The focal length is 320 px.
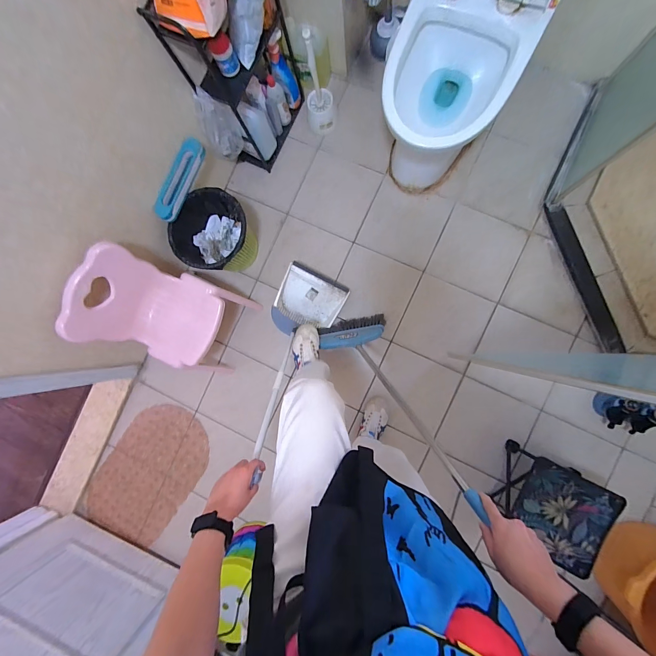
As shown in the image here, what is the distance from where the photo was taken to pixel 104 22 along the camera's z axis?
68.3 centimetres

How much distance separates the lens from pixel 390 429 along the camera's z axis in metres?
1.22

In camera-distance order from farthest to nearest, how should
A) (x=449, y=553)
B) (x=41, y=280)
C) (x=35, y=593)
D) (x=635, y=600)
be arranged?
(x=35, y=593), (x=635, y=600), (x=41, y=280), (x=449, y=553)

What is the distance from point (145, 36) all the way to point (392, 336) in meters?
1.13

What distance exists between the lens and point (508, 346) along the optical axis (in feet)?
4.01

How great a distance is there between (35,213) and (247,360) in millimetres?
799

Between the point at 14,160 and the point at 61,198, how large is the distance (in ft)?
0.42

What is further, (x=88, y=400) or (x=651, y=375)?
(x=88, y=400)

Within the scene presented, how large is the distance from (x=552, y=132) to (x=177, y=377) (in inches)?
72.15

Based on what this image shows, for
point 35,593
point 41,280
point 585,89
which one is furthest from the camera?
point 585,89

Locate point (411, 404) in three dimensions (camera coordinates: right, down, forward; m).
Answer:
(0.325, 0.297, 1.229)

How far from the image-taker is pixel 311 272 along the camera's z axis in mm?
1209

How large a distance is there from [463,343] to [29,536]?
72.52 inches

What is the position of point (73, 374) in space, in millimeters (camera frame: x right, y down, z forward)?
(-845, 153, 1049)

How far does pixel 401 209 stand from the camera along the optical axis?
49.35 inches

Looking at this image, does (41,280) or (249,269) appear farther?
(249,269)

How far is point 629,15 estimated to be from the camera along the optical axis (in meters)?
1.03

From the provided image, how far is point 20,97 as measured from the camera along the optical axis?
23.85 inches

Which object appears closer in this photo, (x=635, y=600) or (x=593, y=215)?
(x=635, y=600)

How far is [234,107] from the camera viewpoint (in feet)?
3.24

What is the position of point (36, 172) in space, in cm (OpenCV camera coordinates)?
(-64.2, -34.2, 69.6)

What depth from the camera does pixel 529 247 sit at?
1.21 m

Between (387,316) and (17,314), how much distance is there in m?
1.11
